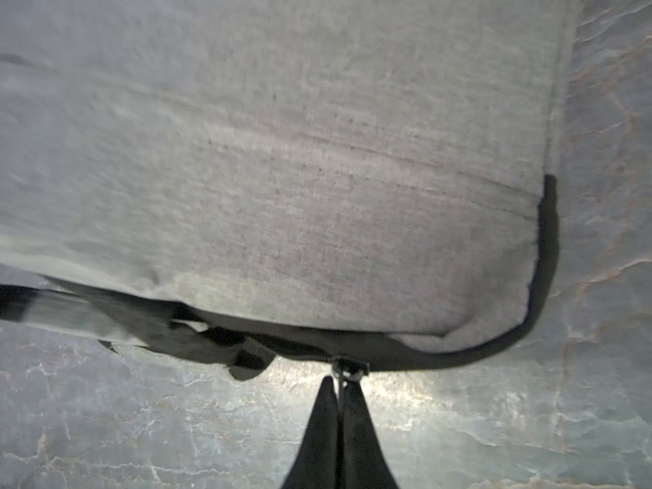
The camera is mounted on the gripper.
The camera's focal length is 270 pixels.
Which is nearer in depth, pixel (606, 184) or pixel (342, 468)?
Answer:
pixel (342, 468)
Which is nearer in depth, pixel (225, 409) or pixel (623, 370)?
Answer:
pixel (623, 370)
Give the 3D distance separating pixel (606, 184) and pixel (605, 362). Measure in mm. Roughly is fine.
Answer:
73
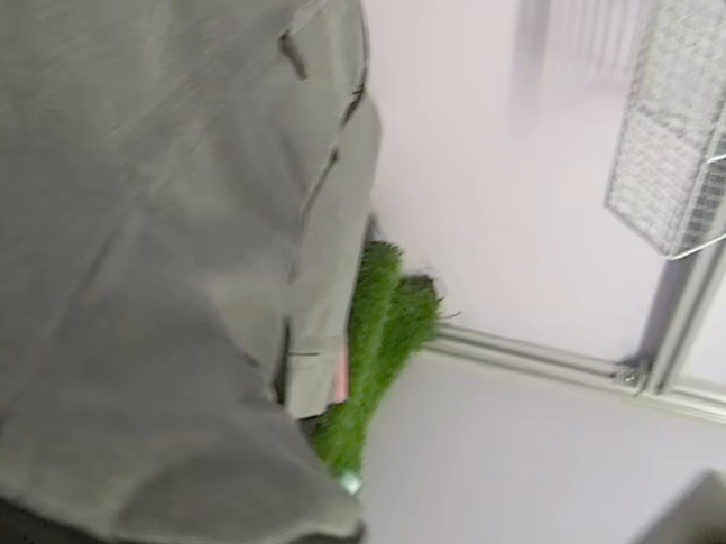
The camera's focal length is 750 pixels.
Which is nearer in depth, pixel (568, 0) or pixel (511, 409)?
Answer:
pixel (568, 0)
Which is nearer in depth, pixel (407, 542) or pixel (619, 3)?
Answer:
pixel (619, 3)
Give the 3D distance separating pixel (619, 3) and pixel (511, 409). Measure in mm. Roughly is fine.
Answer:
555
